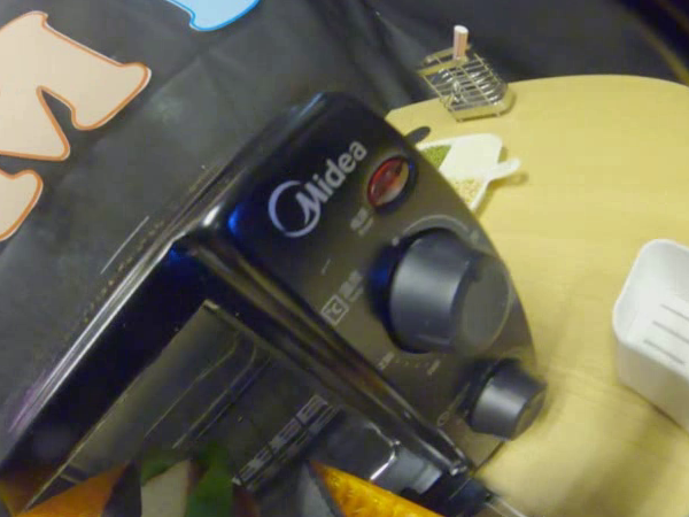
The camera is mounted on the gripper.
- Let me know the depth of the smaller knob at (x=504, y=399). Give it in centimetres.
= 12.8
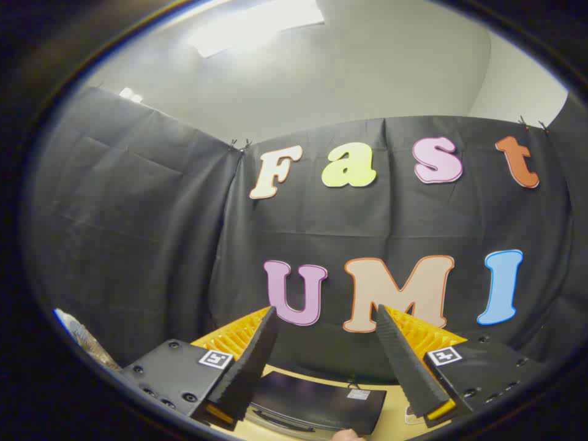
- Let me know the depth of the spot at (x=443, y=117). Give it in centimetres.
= 60.0
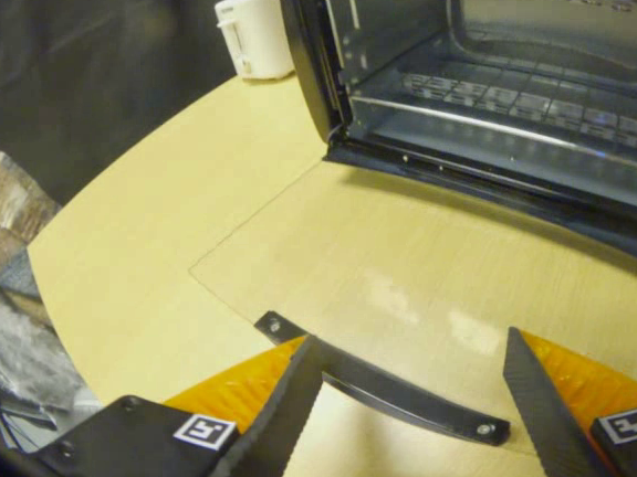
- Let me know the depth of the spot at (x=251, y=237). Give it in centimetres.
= 31.4
